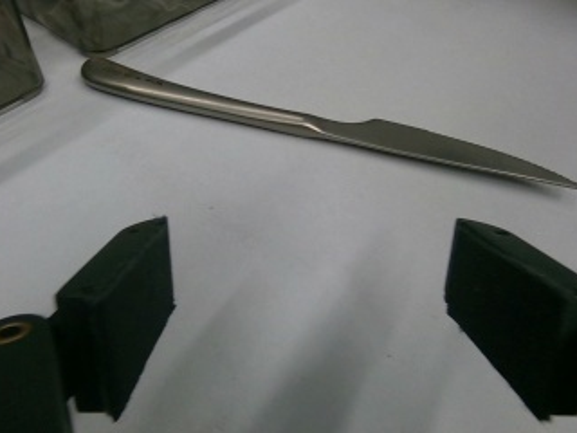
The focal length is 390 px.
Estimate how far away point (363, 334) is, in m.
0.13
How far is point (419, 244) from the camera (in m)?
0.15
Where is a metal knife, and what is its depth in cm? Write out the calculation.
Position in the image: (381, 136)
Opposite edges: (81, 71), (565, 177)
Apparent size = sqrt((565 - 81)**2 + (177 - 71)**2) = 495 px
Physical size ~ 22.6 cm
Distance from the camera = focal length * physical size / apparent size = 390 * 22.6 / 495 = 17.8 cm
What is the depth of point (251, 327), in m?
0.13
